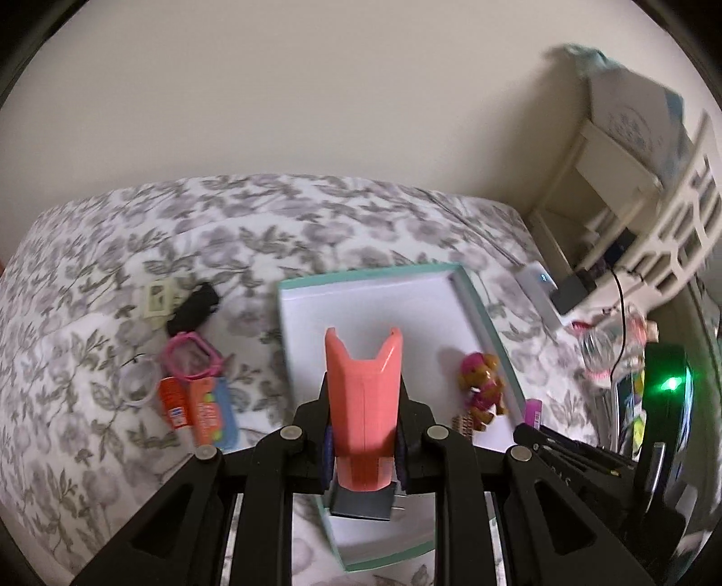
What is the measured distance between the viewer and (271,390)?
0.814 ft

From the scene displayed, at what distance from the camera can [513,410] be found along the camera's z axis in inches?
10.35

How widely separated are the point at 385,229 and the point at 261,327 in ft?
0.731

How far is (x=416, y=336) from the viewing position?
301 mm

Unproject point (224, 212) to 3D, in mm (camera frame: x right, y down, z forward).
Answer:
(-203, -145, 364)

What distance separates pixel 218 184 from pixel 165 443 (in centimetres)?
40.5

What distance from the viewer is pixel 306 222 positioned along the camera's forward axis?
0.368m

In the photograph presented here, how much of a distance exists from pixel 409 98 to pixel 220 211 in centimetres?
35.0

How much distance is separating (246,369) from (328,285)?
0.127 metres

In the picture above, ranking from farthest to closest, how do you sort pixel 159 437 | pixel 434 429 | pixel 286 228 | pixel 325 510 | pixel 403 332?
pixel 286 228
pixel 403 332
pixel 159 437
pixel 325 510
pixel 434 429

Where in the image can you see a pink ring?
(192, 355)

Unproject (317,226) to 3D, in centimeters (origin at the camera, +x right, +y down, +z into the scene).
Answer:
(-5.8, -11.3, 36.6)

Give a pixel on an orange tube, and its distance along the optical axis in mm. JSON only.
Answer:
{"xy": [173, 398], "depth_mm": 207}

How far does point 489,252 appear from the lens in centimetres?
40.6

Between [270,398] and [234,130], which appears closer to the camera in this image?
[270,398]

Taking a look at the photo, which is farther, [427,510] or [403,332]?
[403,332]

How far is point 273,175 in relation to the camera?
1.405 feet

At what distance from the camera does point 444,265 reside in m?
0.333

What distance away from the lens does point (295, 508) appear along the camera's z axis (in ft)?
0.631
